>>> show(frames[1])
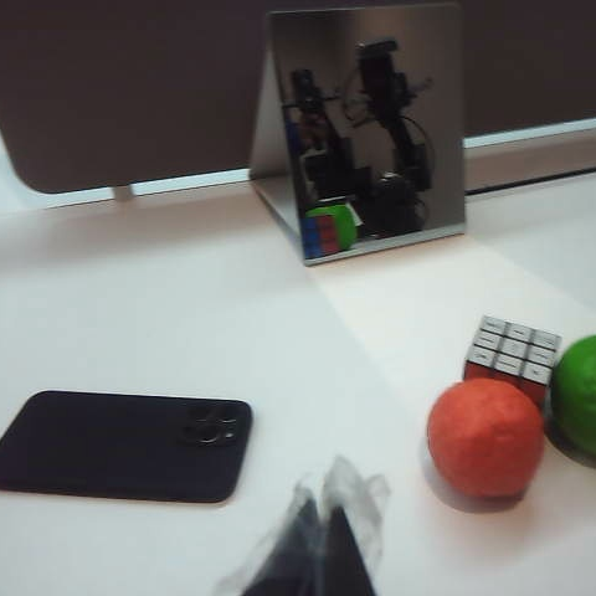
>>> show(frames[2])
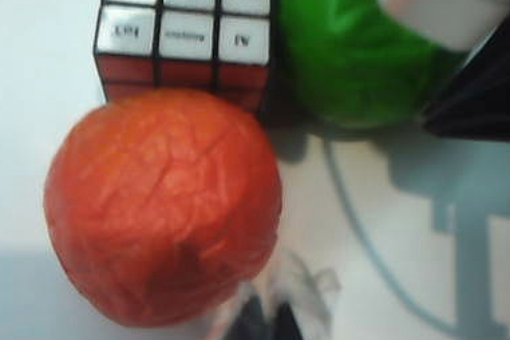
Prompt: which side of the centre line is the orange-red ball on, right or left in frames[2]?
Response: left

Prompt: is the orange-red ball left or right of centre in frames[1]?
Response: right

